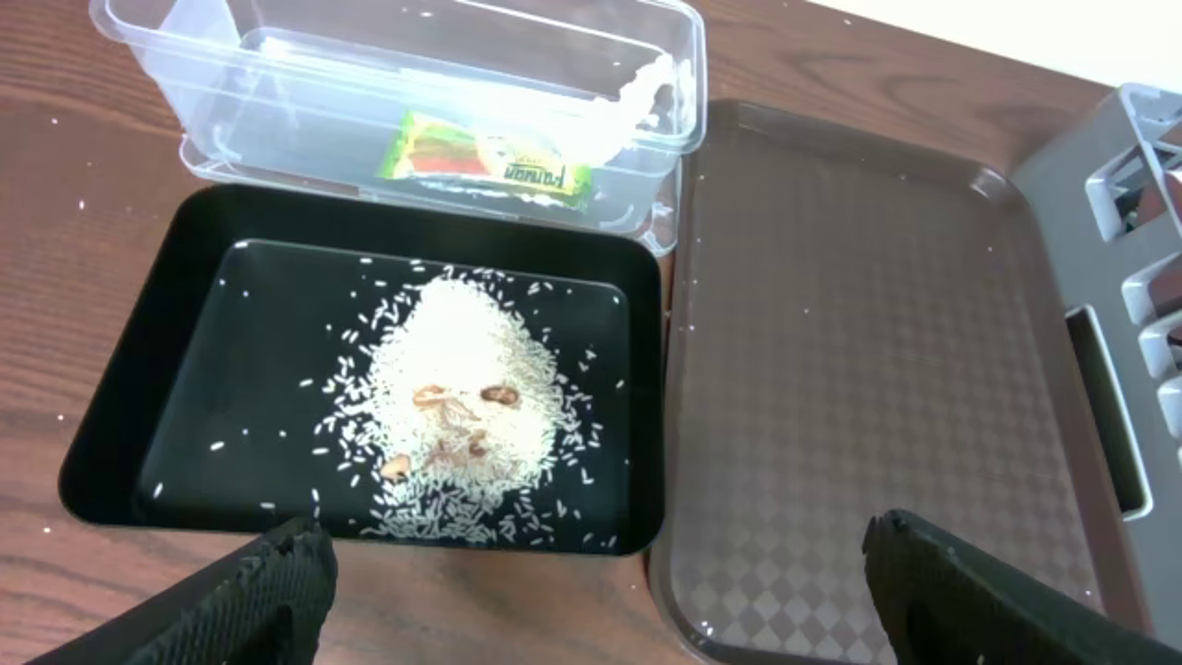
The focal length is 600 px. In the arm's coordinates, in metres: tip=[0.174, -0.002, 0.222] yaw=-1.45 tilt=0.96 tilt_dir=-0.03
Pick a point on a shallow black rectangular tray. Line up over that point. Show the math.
Shallow black rectangular tray: pixel (261, 278)
Where the gripper would land: (496, 619)
Offset right in the picture ≈ -0.154 m
Offset up in the picture ≈ 0.181 m
Picture right, in the arm's axes = (cos(yaw), sin(yaw)) = (cos(-1.45), sin(-1.45)) = (0.121, -0.993)
Picture up, in the arm's axes = (-sin(yaw), cos(yaw)) = (0.993, 0.121)
Move = offset right × picture right + offset up × picture up = -0.154 × (0.121, -0.993) + 0.181 × (0.993, 0.121) = (0.161, 0.175) m
Goal = tip + move = (0.174, -0.002) + (0.161, 0.175) = (0.335, 0.173) m
Length of the move = √(0.161² + 0.175²) = 0.238 m
Lined up before moving (within 0.02 m)? 0.238 ≥ 0.02, so no
